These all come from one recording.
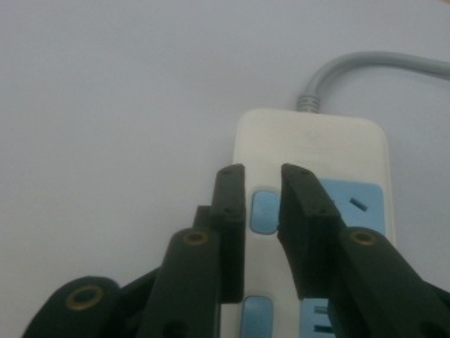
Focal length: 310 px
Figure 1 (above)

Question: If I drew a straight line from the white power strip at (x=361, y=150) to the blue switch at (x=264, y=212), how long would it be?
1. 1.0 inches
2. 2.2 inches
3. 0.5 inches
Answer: 2

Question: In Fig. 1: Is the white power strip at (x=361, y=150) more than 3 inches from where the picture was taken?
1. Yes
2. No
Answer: 1

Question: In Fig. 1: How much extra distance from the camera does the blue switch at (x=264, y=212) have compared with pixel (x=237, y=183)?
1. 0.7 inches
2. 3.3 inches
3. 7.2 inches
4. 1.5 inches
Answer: 4

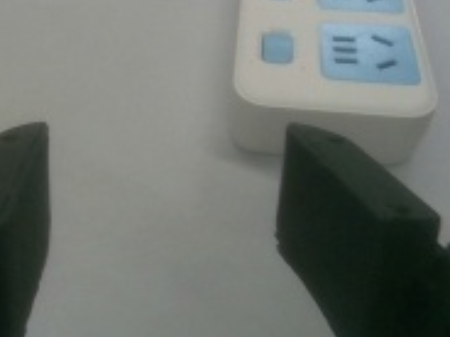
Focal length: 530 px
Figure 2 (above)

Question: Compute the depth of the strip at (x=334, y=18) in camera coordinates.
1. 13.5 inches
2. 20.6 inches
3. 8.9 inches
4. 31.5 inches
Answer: 3

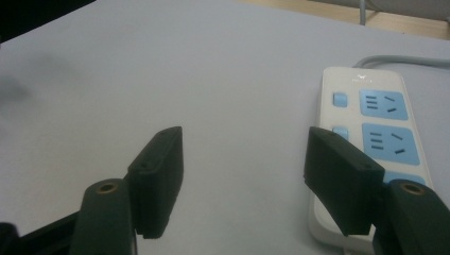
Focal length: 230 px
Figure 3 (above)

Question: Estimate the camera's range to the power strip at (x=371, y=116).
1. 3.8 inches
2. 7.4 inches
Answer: 2

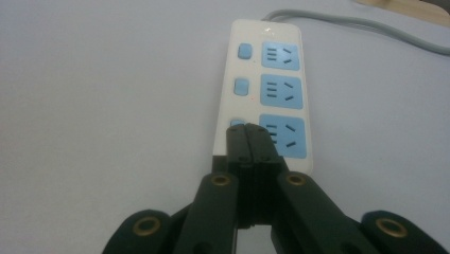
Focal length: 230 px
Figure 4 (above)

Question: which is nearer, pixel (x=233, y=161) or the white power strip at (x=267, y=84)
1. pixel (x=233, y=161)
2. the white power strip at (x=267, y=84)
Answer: 1

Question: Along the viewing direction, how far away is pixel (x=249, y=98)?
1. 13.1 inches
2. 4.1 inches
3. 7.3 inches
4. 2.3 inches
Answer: 3

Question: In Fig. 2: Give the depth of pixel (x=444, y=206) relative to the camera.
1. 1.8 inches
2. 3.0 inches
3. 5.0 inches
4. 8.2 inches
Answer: 4

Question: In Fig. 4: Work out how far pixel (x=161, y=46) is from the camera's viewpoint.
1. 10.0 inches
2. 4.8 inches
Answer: 1

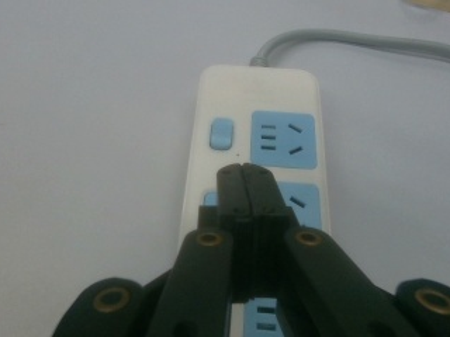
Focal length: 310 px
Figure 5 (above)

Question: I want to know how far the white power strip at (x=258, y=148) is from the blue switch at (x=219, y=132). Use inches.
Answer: 0.9 inches.

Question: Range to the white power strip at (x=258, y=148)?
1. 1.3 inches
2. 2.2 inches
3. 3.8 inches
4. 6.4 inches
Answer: 4

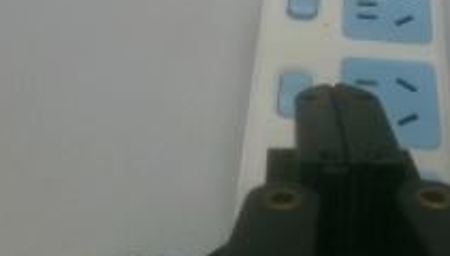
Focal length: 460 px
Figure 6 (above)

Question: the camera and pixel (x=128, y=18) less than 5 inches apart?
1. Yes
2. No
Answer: 2

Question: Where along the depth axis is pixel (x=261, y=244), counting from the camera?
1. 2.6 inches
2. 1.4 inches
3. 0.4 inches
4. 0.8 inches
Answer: 1

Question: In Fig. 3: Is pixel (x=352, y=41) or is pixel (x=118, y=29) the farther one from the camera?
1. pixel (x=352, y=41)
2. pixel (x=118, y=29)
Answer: 2

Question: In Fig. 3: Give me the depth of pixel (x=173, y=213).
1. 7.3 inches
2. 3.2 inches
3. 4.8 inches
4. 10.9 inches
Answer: 1

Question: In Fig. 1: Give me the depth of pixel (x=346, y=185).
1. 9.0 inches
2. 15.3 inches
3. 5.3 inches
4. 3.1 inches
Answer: 3

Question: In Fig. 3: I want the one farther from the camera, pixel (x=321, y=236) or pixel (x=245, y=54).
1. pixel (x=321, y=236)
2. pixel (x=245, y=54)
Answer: 2

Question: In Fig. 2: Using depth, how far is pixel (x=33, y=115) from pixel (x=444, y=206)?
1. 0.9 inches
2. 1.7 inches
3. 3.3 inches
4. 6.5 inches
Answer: 4

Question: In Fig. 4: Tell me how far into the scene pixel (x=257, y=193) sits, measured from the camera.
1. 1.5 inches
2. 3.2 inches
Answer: 2

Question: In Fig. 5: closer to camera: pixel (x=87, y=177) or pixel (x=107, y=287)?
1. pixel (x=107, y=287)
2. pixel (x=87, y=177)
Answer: 1

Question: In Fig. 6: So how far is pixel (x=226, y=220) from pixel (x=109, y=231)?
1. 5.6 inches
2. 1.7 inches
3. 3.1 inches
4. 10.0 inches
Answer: 2

